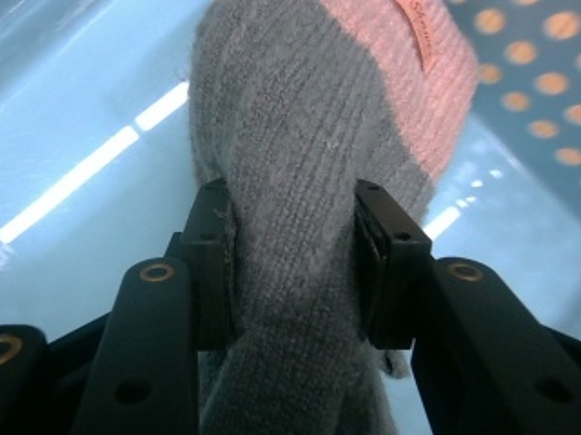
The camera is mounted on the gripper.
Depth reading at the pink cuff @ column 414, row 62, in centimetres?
Approx. 11.7 cm.

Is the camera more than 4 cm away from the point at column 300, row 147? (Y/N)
Y.

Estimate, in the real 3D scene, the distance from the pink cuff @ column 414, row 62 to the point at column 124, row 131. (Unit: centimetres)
Approx. 10.7 cm.

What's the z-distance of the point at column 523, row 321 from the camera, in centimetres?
Approx. 6.5 cm.

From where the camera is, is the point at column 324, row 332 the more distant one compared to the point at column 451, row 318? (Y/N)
Y.

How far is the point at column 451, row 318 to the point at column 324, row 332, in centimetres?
Approx. 3.0 cm.

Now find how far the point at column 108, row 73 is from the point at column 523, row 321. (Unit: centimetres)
Approx. 15.8 cm.

